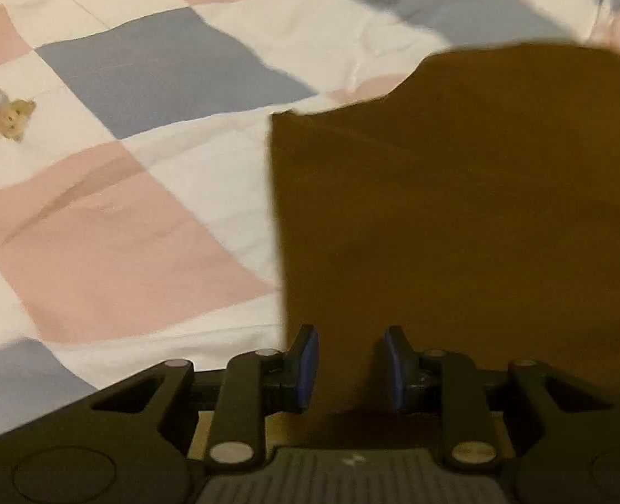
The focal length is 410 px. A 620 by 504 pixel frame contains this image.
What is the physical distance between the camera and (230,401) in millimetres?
83

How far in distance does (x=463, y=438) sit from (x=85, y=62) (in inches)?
12.93

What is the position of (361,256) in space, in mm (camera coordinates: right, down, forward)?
(25, 2, 202)

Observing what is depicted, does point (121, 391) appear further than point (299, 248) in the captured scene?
No

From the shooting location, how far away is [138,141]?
0.239 meters

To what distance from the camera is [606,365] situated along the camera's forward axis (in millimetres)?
172

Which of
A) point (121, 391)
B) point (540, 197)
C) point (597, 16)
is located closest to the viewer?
point (121, 391)

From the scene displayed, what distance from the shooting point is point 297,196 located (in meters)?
0.217

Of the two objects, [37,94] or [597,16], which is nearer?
[37,94]

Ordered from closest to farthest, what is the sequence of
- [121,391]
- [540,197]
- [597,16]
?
[121,391], [540,197], [597,16]

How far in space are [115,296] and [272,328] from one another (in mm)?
86

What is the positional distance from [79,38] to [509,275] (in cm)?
35.6

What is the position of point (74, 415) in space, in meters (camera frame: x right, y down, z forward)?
(-0.048, 0.033, 0.069)

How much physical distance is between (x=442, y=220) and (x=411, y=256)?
0.090ft

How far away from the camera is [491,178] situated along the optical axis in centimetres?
22.0

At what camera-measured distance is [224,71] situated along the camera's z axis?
267 millimetres

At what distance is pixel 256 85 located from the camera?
0.264 meters

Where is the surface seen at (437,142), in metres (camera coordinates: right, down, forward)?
(0.075, -0.065, 0.231)

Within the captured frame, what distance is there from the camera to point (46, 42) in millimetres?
261

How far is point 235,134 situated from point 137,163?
6.4 cm

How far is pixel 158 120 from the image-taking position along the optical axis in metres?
0.245

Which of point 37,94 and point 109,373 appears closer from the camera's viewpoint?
point 109,373

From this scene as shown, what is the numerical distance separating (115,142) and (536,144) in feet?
0.884
